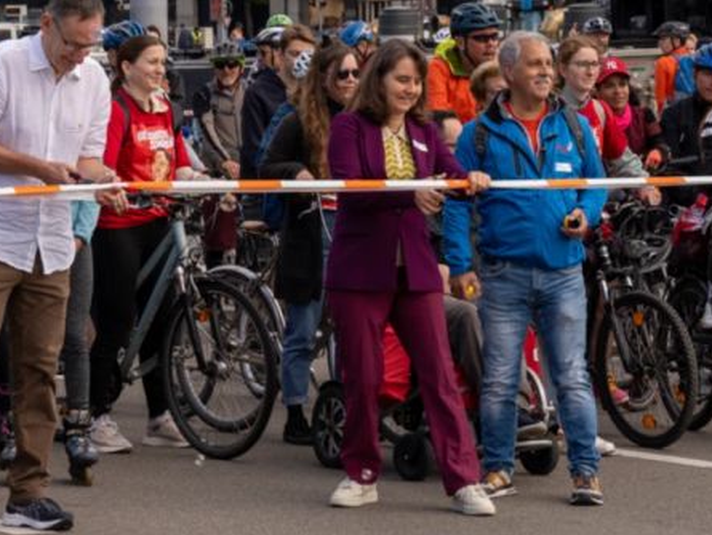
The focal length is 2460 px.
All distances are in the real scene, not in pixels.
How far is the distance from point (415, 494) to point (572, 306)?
100 centimetres

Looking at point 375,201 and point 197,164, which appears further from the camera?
point 197,164

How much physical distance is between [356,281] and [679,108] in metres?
3.79

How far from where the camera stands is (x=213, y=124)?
56.0 feet

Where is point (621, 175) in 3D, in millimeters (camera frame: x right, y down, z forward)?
(1195, -415, 11154)

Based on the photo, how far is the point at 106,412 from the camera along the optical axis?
1094cm

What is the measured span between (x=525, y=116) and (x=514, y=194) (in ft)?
1.07

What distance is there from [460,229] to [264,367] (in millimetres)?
1448

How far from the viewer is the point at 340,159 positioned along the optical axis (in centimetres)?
920

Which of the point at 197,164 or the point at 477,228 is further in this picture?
the point at 197,164

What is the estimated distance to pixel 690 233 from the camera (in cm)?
1139

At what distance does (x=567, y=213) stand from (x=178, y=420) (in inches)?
92.0

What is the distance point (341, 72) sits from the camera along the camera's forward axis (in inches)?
417

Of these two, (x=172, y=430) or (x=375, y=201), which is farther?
(x=172, y=430)

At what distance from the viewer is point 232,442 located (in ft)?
34.8

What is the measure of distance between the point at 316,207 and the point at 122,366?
3.73 ft

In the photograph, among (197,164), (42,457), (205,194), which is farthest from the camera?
(197,164)

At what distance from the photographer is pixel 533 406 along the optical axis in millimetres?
10095

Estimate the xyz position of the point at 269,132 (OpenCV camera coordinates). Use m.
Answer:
(-0.39, -0.61, 11.09)

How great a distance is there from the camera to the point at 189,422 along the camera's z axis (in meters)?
10.9

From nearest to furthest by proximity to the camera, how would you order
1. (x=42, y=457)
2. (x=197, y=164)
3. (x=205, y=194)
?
(x=42, y=457) → (x=205, y=194) → (x=197, y=164)

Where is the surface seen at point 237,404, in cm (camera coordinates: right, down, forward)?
(-52, 60, 1072)

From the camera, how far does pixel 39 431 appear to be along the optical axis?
28.9 feet
